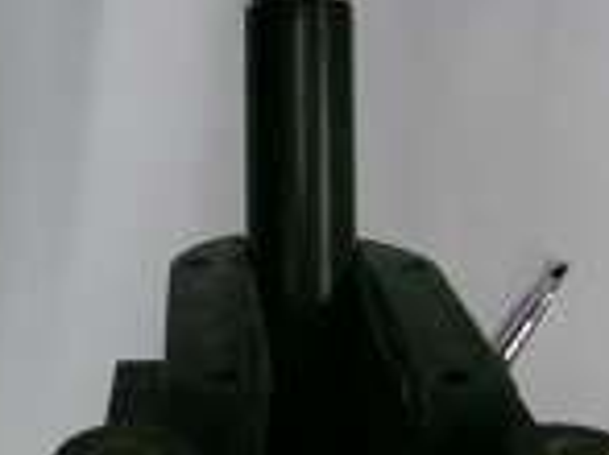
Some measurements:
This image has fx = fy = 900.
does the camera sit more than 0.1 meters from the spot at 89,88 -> Yes.
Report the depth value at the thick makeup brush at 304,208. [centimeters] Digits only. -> 8.4
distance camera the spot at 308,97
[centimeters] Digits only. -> 8.4
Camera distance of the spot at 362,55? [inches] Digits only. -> 8.7
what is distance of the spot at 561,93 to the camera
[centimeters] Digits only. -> 26.4
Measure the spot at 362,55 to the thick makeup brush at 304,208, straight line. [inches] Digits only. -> 5.7
